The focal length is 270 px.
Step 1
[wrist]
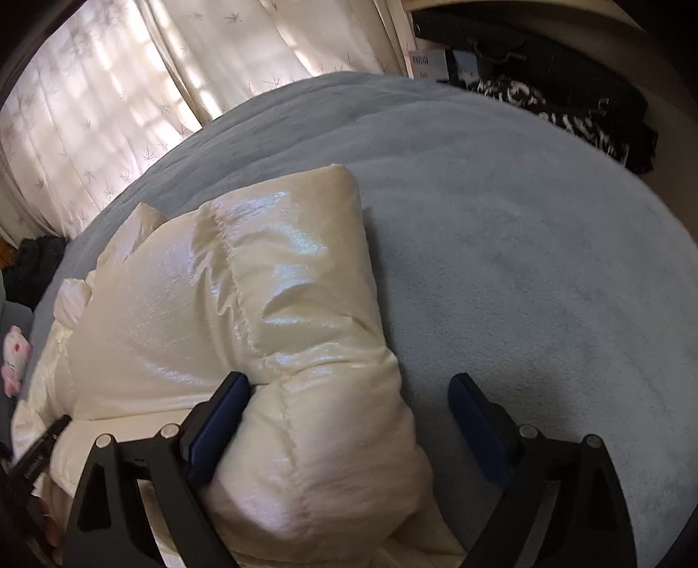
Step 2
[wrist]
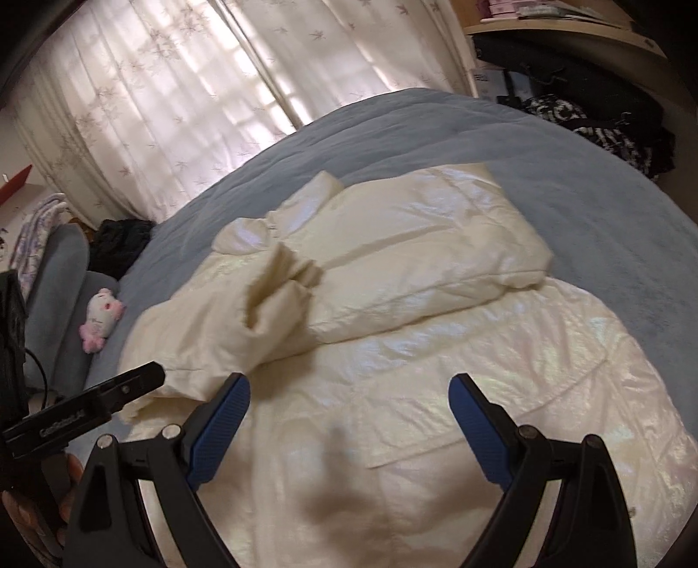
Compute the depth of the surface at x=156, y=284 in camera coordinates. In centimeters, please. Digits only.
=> 63
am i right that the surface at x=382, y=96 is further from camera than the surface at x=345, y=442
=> yep
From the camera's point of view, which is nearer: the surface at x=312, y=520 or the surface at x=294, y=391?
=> surface at x=312, y=520
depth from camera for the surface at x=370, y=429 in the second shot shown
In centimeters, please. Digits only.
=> 18
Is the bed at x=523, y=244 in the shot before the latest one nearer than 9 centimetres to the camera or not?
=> nope
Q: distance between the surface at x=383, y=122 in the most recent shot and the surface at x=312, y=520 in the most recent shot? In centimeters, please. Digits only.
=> 81
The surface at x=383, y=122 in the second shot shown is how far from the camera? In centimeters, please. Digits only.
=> 61
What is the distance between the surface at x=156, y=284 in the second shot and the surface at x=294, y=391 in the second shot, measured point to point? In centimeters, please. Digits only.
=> 65
